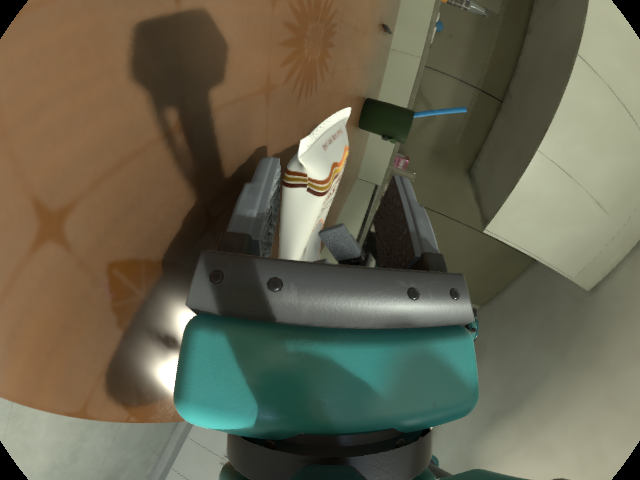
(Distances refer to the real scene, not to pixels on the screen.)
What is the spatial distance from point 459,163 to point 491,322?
178.7cm

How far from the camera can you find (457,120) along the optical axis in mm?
1123

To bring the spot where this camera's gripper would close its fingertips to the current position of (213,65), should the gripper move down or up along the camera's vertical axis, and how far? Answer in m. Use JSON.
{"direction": "up", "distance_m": 0.038}

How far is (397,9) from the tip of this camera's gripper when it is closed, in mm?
636

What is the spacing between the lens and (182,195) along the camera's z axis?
7.9 cm

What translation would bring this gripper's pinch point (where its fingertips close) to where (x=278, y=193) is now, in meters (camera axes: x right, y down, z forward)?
(-0.030, 0.003, -0.008)

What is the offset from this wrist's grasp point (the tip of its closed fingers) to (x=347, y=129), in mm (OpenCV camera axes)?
(37, -149, 206)

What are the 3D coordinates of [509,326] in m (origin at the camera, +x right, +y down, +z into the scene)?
(1.845, 0.842, 1.561)

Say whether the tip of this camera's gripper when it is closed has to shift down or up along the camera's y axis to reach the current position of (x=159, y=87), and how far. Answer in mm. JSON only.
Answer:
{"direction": "up", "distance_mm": 19}

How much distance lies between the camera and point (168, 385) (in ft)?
0.315

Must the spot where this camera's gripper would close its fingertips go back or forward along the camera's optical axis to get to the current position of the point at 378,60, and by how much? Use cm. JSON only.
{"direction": "forward", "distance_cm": 23.7}

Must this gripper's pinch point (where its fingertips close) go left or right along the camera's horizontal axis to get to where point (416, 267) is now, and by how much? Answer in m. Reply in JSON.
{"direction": "right", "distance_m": 0.033}

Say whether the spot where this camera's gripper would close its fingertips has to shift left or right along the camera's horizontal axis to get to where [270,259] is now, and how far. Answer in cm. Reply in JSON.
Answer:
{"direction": "left", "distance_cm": 2.2}

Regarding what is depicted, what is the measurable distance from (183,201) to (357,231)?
119.5cm

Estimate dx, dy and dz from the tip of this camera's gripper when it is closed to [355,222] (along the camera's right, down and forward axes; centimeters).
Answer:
(18.3, -6.5, 107.7)

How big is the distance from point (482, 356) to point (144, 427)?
311.3 centimetres

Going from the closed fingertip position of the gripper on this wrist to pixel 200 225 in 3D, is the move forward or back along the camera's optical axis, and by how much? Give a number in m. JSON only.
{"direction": "back", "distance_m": 0.031}

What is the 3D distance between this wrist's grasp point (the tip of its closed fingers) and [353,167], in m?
0.489

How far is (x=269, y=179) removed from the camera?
0.324ft

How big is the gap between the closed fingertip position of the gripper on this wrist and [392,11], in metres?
0.532
